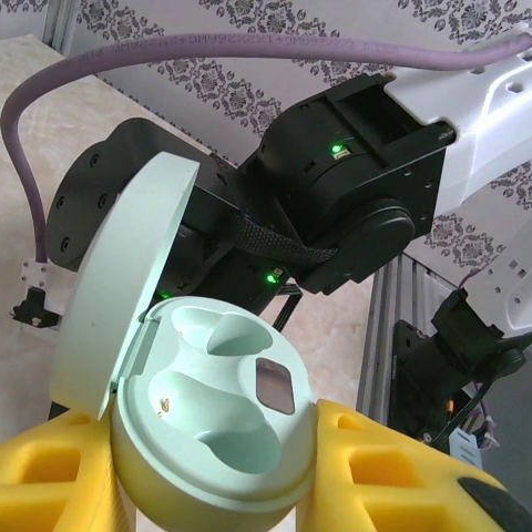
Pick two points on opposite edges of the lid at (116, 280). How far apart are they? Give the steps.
Real size ≈ 5.1 cm
Endpoints: (65, 404), (168, 155)
Size in pixels = sqrt((168 - 65)^2 + (404 - 155)^2) = 269 px
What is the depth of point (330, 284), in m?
0.209
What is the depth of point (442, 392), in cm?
48.9
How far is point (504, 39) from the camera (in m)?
0.194
